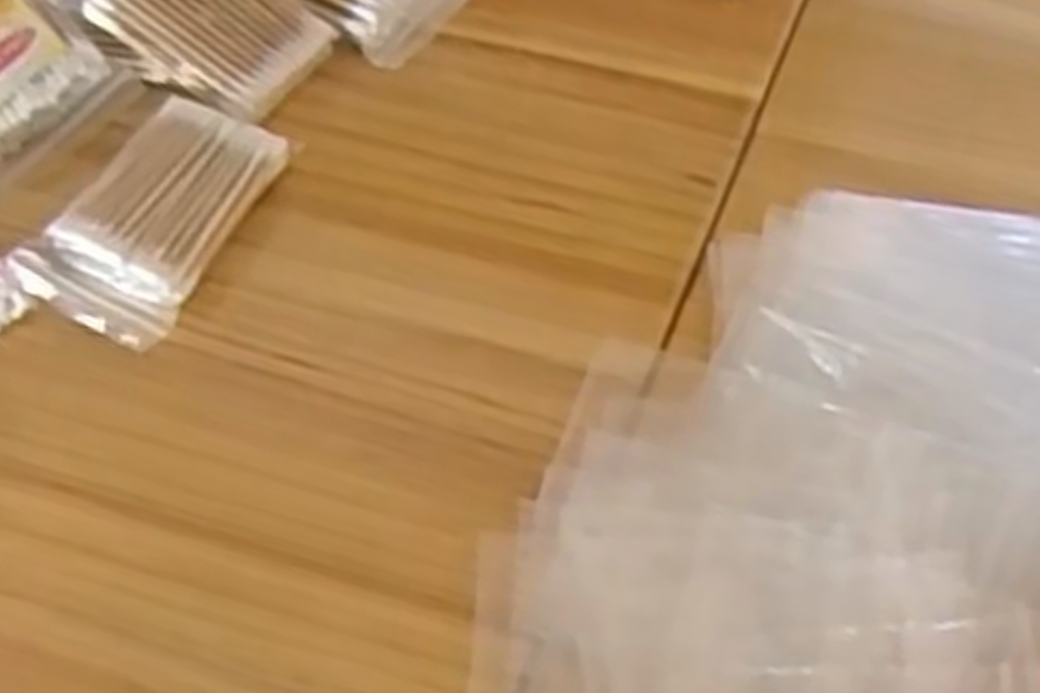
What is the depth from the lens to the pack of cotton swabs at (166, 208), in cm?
50.8
